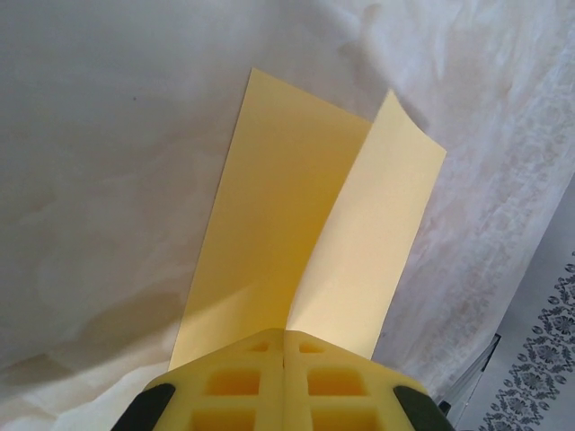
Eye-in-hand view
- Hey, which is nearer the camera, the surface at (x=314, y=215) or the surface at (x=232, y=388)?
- The surface at (x=232, y=388)
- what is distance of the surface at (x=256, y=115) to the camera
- 3 inches
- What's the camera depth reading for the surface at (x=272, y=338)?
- 3 inches
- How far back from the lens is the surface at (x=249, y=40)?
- 3 inches
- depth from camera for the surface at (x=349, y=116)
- 4 inches
